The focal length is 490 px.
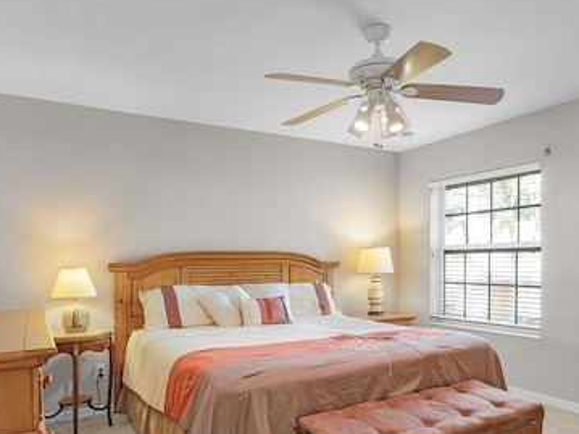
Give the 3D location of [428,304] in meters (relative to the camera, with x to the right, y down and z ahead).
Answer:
(1.50, 0.94, 5.10)

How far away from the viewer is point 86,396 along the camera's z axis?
376cm

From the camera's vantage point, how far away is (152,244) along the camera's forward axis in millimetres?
4325

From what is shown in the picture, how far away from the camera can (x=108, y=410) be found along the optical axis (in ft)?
12.0

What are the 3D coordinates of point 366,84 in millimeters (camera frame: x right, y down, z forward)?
(404, -661, 2523)

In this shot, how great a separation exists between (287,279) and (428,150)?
6.65ft

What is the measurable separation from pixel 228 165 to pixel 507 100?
2.48 meters

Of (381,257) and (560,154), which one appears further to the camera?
(381,257)

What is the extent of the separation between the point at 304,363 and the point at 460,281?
9.51ft

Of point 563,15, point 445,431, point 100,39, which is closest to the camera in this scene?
point 445,431

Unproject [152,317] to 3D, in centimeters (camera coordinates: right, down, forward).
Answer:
(-104, 79, 390)

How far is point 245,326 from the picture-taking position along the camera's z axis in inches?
151

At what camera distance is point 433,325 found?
5.03 meters

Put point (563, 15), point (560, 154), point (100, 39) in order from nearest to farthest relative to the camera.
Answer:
1. point (563, 15)
2. point (100, 39)
3. point (560, 154)

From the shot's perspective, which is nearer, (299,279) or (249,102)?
(249,102)

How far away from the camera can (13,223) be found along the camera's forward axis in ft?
12.7

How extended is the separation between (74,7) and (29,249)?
80.0 inches

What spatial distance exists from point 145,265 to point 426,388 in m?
2.53

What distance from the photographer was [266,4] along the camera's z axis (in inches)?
96.4

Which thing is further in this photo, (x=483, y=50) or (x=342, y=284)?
(x=342, y=284)

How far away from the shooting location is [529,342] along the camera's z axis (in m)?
3.97

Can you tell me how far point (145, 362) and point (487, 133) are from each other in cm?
349

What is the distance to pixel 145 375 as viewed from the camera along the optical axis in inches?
127
